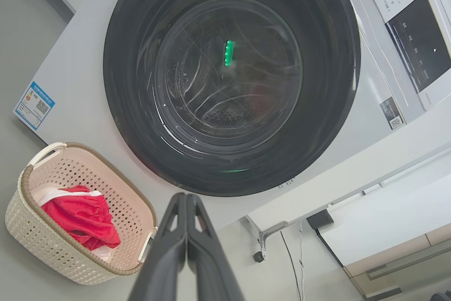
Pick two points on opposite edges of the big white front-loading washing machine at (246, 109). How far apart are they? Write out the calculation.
True span ≈ 88.3 cm
Edges: (14, 109), (428, 109)
Apparent span = 428 - 14 = 414 px
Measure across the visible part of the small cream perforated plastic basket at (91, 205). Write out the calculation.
True span ≈ 24.0 cm
Edges: (47, 265), (118, 170)
Apparent span = √((118 - 47)² + (265 - 170)²) = 119 px
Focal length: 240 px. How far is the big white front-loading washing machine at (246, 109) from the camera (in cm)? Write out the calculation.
Depth = focal length · true span / apparent span = 240 · 88.3 / 414 = 51.2 cm
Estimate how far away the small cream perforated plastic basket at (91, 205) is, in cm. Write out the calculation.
Depth = focal length · true span / apparent span = 240 · 24.0 / 119 = 48.4 cm
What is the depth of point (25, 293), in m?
0.400
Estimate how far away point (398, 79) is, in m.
0.419
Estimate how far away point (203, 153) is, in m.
0.505
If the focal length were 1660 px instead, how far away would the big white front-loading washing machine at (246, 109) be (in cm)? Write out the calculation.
Depth = focal length · true span / apparent span = 1660 · 88.3 / 414 = 354.1 cm
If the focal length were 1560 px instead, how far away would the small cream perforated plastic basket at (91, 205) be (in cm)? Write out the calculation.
Depth = focal length · true span / apparent span = 1560 · 24.0 / 119 = 314.6 cm
